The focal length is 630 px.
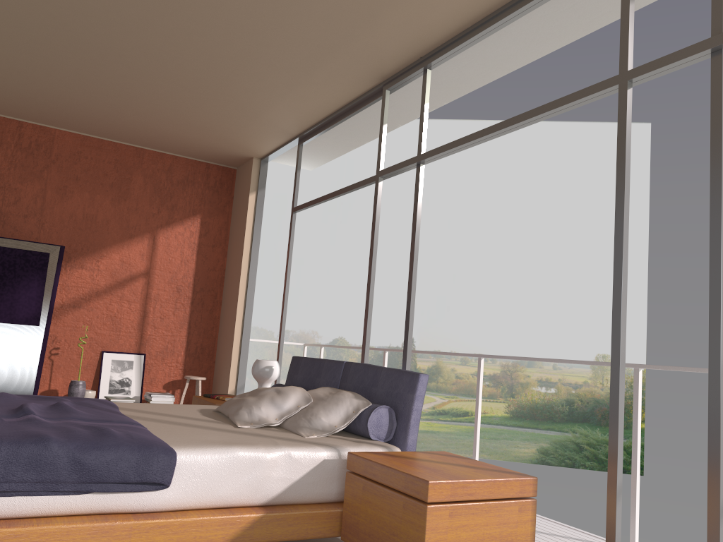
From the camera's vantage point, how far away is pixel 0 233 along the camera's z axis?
6.39 meters

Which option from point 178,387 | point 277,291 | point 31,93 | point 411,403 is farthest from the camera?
point 277,291

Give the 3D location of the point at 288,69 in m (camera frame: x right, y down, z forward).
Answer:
(-0.57, -1.57, 4.88)

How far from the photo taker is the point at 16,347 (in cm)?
599

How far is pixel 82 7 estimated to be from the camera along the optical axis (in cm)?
420

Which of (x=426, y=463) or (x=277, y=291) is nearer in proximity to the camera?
(x=426, y=463)

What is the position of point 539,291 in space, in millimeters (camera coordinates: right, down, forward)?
(6539, 738, 22967)

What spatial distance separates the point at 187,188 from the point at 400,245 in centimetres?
1704

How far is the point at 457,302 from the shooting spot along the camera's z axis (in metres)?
23.4

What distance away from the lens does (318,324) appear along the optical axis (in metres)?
24.1

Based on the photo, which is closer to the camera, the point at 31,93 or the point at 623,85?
the point at 623,85

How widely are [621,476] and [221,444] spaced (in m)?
1.74

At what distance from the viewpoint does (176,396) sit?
281 inches

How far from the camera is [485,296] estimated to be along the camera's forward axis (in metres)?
23.3

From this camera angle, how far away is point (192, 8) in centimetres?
410

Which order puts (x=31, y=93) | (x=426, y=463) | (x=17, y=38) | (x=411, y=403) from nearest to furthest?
(x=426, y=463), (x=411, y=403), (x=17, y=38), (x=31, y=93)

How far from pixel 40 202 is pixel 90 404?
379 centimetres

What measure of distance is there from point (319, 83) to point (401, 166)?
112 cm

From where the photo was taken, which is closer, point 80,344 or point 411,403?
point 411,403

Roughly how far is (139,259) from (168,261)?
1.05 ft

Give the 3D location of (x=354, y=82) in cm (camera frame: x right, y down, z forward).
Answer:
(-5, -151, 502)

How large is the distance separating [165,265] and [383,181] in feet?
58.9

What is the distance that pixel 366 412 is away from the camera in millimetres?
3328
